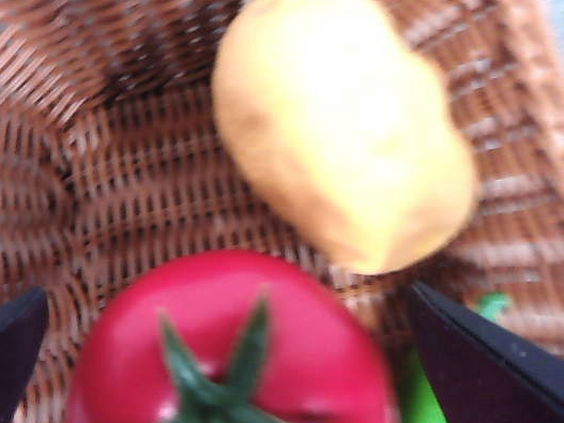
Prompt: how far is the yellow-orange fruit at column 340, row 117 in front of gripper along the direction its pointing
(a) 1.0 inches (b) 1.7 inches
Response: a

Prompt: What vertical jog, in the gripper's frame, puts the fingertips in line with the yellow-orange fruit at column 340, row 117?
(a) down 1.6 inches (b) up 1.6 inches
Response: b

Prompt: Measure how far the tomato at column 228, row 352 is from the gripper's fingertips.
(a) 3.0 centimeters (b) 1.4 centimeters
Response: b

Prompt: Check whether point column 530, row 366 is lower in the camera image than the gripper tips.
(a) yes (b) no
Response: a

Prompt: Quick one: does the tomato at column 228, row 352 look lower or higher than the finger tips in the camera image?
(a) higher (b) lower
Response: b

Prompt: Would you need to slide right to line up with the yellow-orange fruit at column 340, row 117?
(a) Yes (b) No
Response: a

